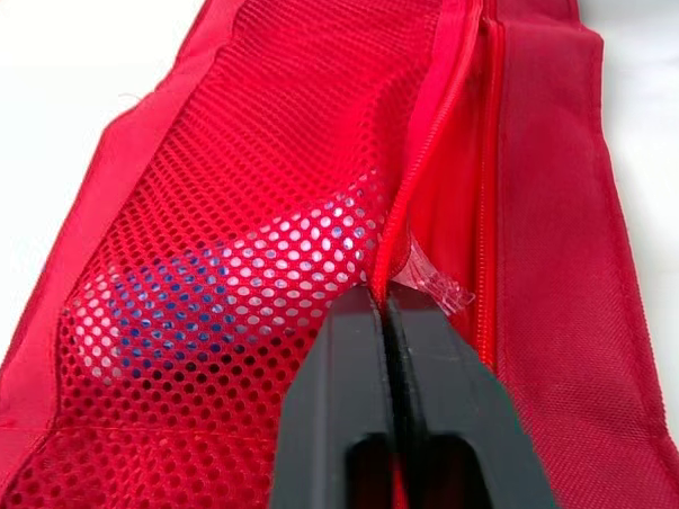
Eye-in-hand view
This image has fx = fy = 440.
1. How much farther into the scene does the spot at pixel (157, 456) lie than the spot at pixel (353, 349)?
1: 10.8 cm 2: 5.7 cm 3: 3.0 cm
3
2. How much farther into the scene does the spot at pixel (235, 425) lie than the spot at pixel (384, 375)?
1: 3.5 cm 2: 2.1 cm 3: 1.3 cm
1
3. How far does the spot at pixel (623, 350) lie from the point of view of this shot?
1: 10.3 cm 2: 22.0 cm
1
4. Looking at this photo, what's the depth of the spot at pixel (166, 407)?
1: 74.4 cm 2: 20.3 cm 3: 38.8 cm 4: 10.6 cm
4
5. i need the depth for the spot at pixel (50, 492)
1: 20.1 cm 2: 10.0 cm 3: 5.0 cm 4: 40.3 cm
2
